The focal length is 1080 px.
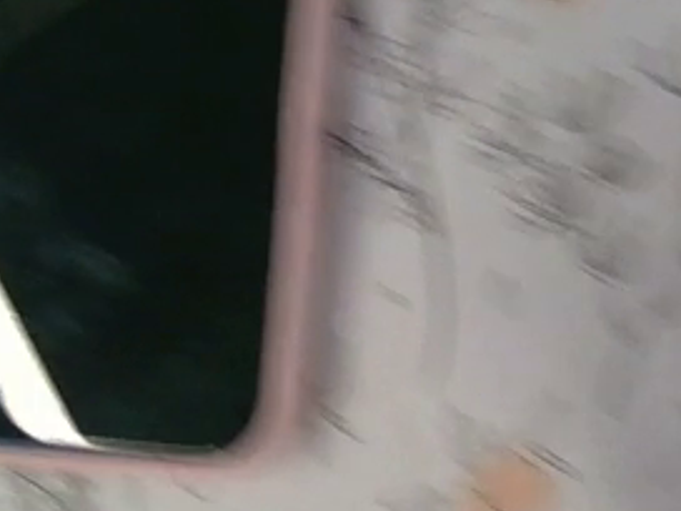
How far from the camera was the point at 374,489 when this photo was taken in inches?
7.70

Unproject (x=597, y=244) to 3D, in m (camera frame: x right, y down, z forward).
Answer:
(0.046, -0.002, 0.191)

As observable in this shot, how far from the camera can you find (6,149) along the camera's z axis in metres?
0.201

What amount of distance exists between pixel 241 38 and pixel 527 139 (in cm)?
5.1

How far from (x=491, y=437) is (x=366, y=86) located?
67mm

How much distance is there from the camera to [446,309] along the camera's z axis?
196 millimetres

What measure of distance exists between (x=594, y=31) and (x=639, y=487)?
8.3cm

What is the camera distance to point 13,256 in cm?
19.9

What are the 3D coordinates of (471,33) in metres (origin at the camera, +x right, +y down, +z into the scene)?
(0.024, -0.040, 0.199)

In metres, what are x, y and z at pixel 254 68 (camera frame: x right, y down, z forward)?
(-0.013, -0.031, 0.193)

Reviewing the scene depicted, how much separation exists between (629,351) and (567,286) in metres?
0.016

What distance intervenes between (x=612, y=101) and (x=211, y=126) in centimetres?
6.9

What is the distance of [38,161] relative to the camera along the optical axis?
20.0 cm

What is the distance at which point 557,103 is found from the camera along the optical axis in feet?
0.639

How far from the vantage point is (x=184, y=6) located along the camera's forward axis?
0.646 feet

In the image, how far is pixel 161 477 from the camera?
0.203 m

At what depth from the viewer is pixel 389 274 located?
0.198 meters

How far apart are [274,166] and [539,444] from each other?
0.066 m
